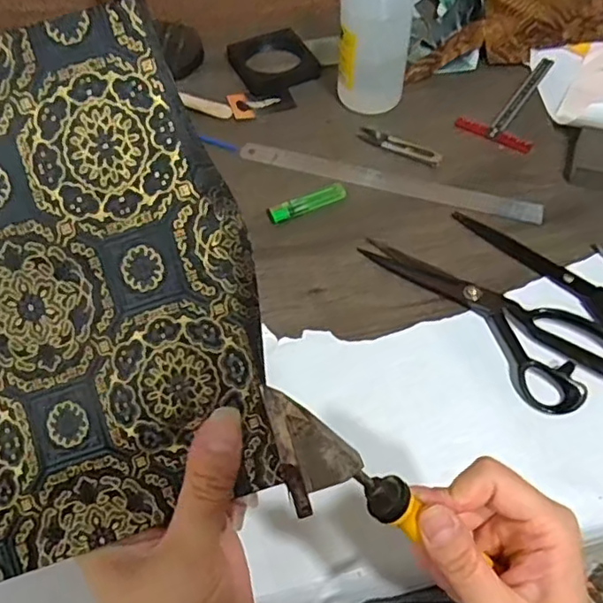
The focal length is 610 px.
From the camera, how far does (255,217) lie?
2.007 feet

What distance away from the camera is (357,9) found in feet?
2.066

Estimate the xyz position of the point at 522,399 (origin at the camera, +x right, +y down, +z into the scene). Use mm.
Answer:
(181, 80, 494)

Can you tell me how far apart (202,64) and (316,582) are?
608 millimetres

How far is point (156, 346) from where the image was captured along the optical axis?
242 mm

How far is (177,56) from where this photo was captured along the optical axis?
0.746 metres

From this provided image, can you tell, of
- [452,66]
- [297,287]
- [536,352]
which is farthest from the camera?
[452,66]

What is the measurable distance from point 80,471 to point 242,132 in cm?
51.8

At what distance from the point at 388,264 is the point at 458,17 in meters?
0.409

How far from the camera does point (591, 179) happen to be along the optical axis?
62.4 centimetres

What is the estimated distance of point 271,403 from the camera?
0.242m

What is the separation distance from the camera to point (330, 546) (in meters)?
0.432

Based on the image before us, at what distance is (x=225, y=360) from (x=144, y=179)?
0.255 ft

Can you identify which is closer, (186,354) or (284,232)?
(186,354)

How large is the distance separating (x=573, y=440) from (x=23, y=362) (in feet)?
1.329

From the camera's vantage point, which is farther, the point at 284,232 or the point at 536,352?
the point at 284,232

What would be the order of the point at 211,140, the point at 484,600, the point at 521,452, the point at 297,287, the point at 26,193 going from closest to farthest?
the point at 26,193 < the point at 484,600 < the point at 521,452 < the point at 297,287 < the point at 211,140

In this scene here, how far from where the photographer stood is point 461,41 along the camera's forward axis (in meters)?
0.742

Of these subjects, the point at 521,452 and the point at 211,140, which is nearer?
the point at 521,452

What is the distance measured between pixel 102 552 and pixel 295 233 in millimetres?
403

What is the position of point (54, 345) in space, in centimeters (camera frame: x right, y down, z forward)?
(-9.9, 1.8, 24.3)

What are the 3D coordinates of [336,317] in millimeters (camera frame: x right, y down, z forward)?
(32, 15, 548)

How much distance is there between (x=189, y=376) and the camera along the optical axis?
0.245 meters
